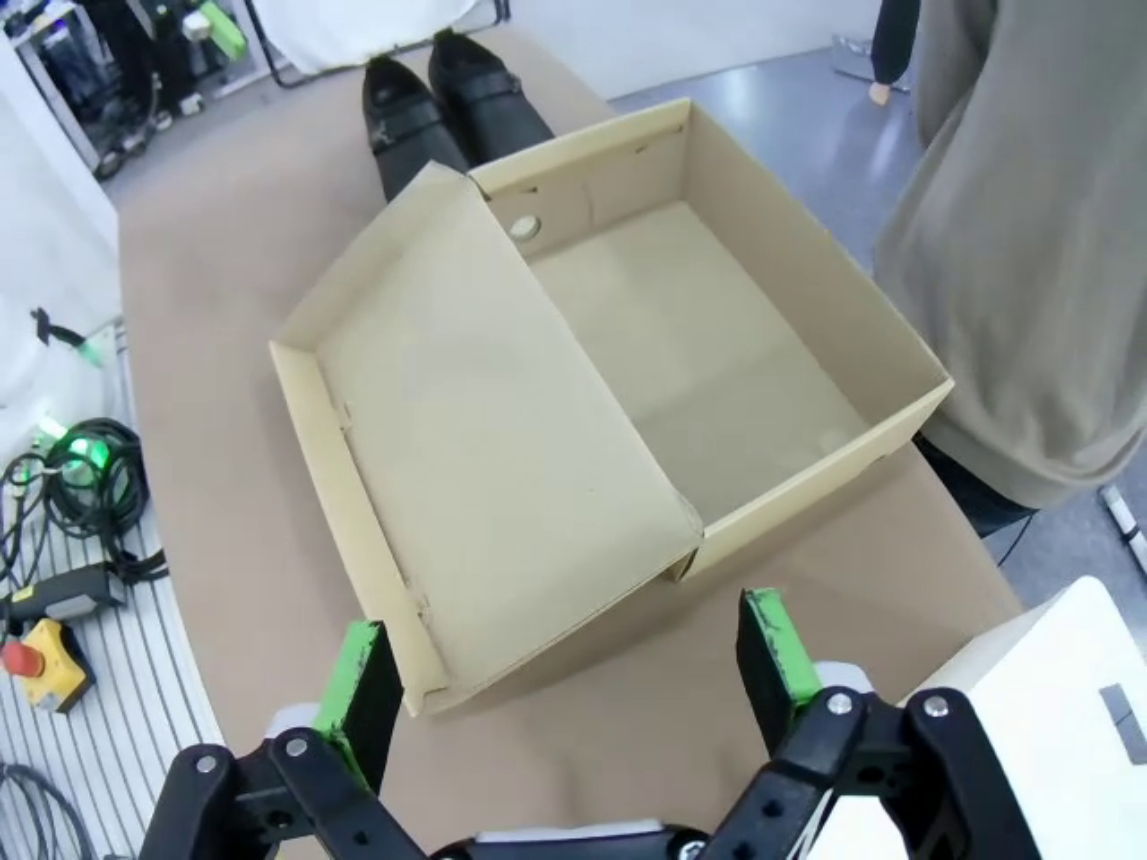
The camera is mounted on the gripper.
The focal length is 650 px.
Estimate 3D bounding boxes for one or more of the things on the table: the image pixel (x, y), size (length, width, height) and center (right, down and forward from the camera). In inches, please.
- open cardboard box: [543, 384]; [16.7, 13.5, 4.8]; [0.1, -1.9, 18.3] in

